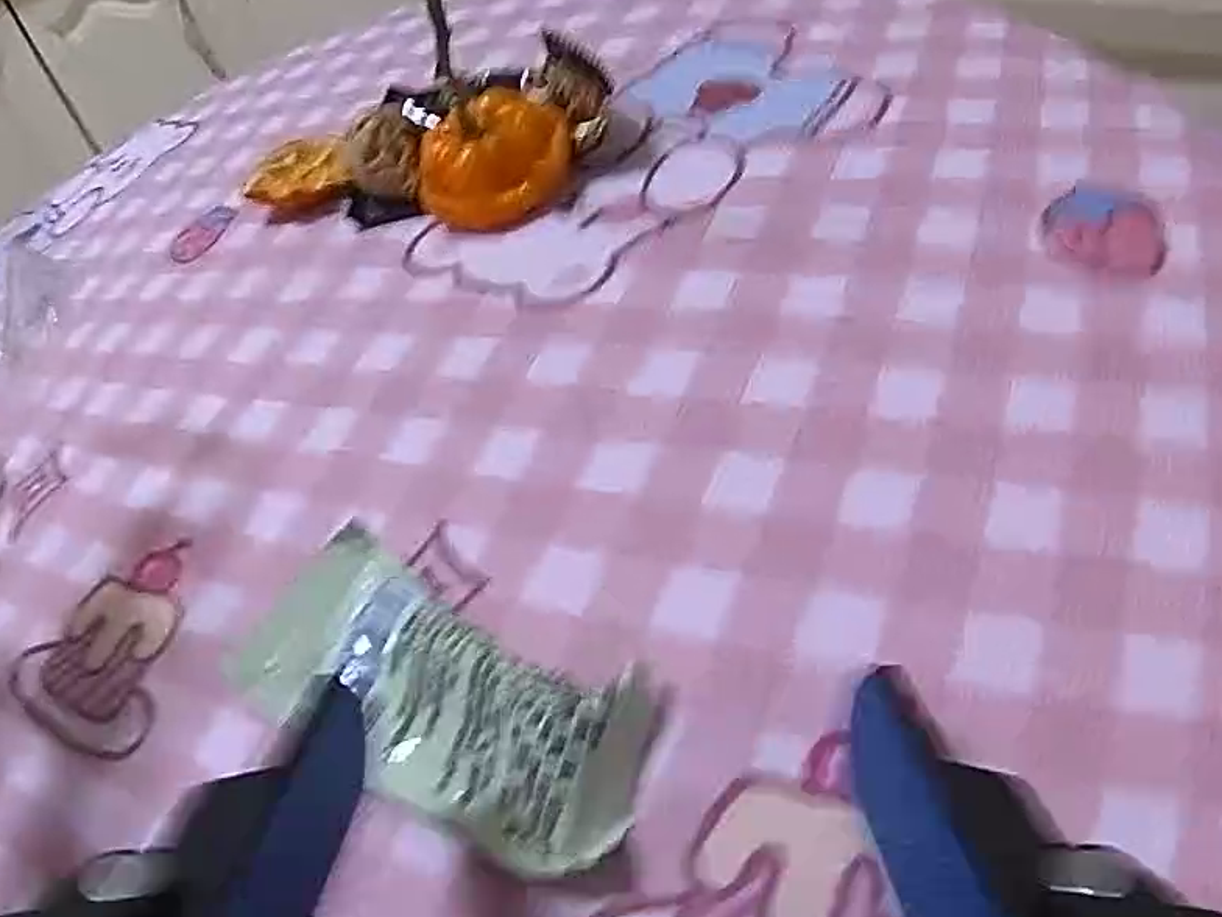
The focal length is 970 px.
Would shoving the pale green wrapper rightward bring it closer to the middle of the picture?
yes
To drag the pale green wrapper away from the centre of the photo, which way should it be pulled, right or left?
left
